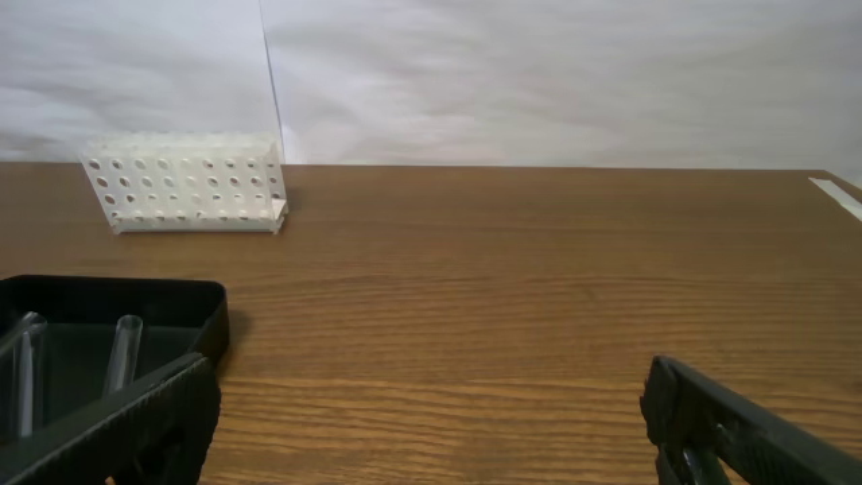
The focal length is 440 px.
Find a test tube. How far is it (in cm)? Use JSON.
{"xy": [129, 324], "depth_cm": 34.6}
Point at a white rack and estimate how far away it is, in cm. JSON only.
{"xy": [178, 181], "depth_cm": 44.9}
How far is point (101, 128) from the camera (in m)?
0.607
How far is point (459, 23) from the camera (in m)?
0.532
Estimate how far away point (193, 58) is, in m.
0.556
